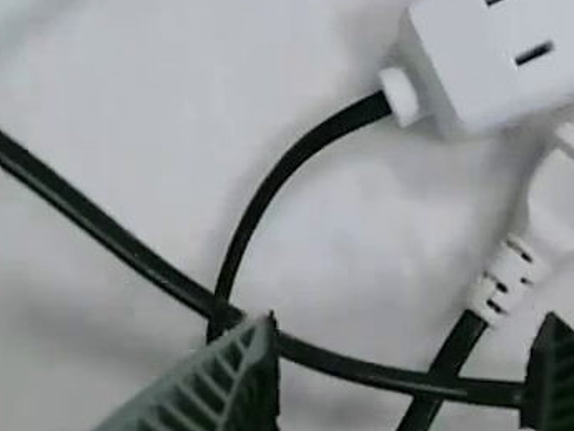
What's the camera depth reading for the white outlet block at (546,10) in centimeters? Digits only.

12.3

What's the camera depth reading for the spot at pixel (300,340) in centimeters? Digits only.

14.0

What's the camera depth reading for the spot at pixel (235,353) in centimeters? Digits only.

11.6

